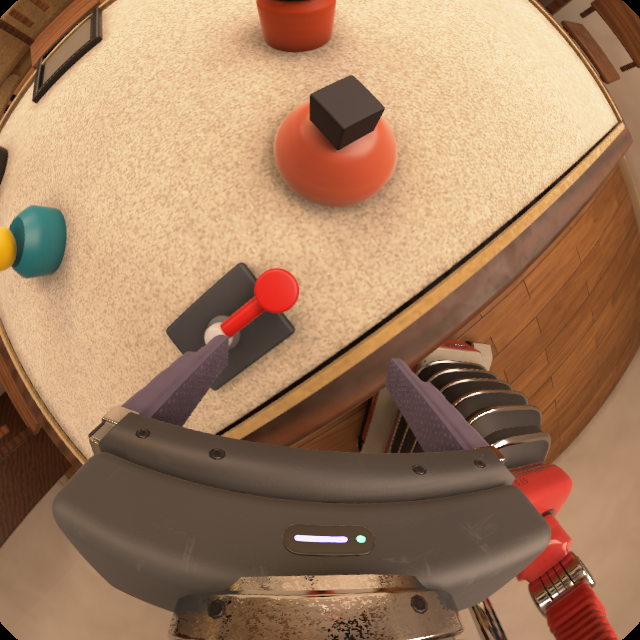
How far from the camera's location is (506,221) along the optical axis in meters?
0.250

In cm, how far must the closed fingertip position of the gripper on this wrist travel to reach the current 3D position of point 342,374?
9.8

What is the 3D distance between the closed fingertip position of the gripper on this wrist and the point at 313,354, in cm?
7.0

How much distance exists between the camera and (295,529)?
0.140ft

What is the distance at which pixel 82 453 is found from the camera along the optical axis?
0.305m

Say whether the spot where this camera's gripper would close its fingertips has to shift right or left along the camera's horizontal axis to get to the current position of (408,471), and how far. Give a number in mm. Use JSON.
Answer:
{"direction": "right", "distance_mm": 35}

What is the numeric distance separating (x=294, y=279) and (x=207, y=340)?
0.099 metres

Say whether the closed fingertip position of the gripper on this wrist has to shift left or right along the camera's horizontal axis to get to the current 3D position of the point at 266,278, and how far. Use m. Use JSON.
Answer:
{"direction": "left", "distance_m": 0.035}

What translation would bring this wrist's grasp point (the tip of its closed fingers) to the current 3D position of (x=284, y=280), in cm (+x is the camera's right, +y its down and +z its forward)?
(-2.0, -6.5, 0.8)

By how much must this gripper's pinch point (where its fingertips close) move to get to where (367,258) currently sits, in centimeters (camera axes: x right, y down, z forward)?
(5.6, -9.4, 5.0)

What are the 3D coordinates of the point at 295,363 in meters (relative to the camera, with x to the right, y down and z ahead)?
(-0.026, 0.046, 0.276)

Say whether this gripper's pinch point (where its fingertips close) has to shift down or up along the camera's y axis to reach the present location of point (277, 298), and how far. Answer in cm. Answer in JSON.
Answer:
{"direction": "up", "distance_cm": 5.1}

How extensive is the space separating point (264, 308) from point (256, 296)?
12 millimetres

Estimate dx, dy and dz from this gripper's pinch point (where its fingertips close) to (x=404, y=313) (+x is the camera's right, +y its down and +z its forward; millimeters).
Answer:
(93, -40, 52)

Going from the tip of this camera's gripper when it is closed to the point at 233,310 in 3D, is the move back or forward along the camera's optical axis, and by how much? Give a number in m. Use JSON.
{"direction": "forward", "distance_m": 0.049}

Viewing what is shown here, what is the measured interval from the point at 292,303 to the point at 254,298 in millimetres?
37

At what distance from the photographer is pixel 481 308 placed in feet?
0.934

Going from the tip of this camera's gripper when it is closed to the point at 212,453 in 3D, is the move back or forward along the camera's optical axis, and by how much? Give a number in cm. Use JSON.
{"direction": "back", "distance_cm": 14.4}

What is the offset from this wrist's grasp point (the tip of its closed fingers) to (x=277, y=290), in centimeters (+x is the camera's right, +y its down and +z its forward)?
(-2.6, -5.7, 0.9)

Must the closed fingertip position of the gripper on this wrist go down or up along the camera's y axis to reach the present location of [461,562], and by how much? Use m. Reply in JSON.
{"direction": "down", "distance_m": 0.018}
